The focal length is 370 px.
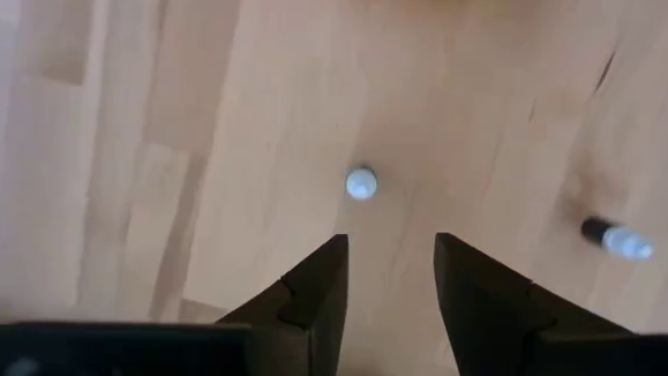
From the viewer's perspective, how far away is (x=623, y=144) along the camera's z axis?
24.3 centimetres

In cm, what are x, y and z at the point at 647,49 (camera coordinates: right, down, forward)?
(20.6, -9.1, 23.4)

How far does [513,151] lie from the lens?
24.5 cm

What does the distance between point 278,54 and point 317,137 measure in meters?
0.058

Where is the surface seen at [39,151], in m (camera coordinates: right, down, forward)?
(-0.195, -0.024, 0.252)

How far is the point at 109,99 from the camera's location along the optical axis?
24.6 cm

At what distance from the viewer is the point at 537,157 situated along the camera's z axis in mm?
246

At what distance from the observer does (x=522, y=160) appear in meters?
0.246

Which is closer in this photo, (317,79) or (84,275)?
(317,79)

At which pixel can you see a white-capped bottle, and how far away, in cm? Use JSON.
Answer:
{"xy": [361, 183], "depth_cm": 24.2}

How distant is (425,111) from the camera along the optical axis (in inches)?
9.58

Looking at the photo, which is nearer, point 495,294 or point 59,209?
point 495,294

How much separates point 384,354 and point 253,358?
0.248 m

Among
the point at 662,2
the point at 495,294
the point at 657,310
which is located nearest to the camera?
the point at 495,294

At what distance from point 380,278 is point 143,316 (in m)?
0.169

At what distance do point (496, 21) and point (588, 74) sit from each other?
0.233ft

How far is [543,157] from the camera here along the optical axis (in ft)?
0.805

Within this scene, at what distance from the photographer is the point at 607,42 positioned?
0.234 m
